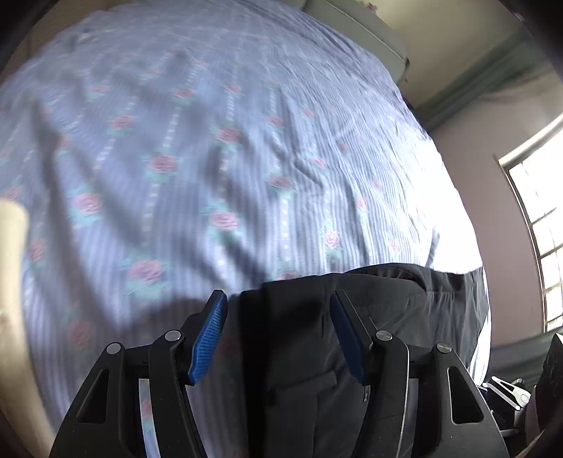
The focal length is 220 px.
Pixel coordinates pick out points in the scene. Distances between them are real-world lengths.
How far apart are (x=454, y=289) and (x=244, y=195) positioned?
37.9 centimetres

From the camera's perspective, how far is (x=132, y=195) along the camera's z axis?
12.2cm

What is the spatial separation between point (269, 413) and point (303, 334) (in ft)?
0.186

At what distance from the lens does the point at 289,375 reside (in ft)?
0.362

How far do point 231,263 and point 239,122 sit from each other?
143 millimetres

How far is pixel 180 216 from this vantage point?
13.5cm

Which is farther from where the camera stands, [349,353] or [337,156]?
[337,156]

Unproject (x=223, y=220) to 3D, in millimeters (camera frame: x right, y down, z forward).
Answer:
(-39, -13, 150)

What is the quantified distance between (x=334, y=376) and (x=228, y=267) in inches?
4.23

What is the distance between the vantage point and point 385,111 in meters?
0.518

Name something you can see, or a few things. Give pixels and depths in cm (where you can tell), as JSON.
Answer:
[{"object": "folded cream garment", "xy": [11, 264]}, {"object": "pants", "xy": [387, 310], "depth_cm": 17.5}, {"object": "window", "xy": [542, 229]}]

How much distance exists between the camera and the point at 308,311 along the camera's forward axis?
0.410ft

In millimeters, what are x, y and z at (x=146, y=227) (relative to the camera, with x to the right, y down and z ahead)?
(-85, -8, 121)

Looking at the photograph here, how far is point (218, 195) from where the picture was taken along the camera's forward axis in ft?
0.508

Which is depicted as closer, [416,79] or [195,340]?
[195,340]

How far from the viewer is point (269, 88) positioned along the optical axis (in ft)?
0.810

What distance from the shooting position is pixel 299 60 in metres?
0.364

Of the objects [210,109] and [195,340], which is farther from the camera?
[210,109]
